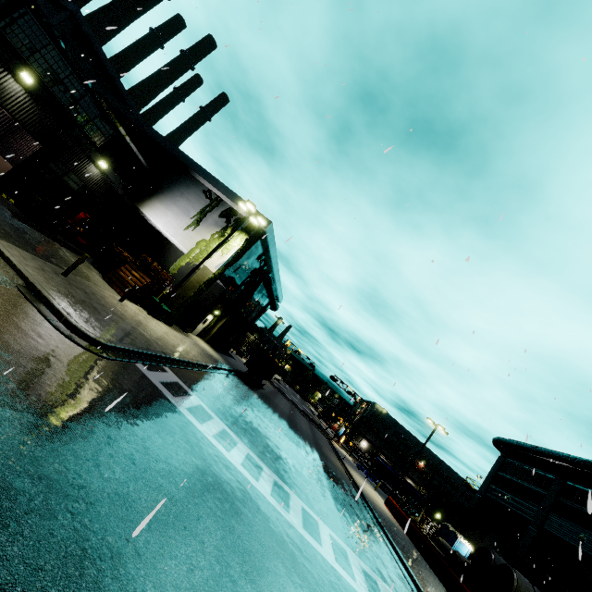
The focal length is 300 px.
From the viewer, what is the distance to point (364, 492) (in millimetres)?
26469

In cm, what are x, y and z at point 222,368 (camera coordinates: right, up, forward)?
(-602, -594, 2422)

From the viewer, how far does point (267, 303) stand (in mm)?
41688

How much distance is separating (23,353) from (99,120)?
1818 cm

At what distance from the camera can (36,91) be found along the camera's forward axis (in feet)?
49.0

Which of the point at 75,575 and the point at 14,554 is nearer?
the point at 14,554

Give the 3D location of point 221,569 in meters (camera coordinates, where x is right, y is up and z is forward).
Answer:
(-1.33, -4.89, 5.29)

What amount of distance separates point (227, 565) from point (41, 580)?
3.39 meters

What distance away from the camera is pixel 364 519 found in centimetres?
1827

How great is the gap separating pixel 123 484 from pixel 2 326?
4402mm

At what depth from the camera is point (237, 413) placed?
16047 mm

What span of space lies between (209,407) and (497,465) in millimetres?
37146

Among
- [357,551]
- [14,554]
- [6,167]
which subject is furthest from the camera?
[6,167]

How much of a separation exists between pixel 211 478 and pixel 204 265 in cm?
1636

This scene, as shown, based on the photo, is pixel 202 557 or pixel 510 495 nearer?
pixel 202 557

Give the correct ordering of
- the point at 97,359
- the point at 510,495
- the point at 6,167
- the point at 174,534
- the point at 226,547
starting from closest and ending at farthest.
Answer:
the point at 174,534
the point at 226,547
the point at 97,359
the point at 6,167
the point at 510,495

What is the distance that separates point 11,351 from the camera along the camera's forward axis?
5.96 m

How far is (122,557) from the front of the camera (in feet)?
13.3

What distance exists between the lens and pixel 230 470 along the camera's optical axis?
9.19 m

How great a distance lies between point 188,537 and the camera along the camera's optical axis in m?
5.32

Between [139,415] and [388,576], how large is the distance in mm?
12550

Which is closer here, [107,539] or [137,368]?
[107,539]

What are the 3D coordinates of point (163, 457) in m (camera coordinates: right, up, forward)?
(-3.10, -3.77, 6.91)
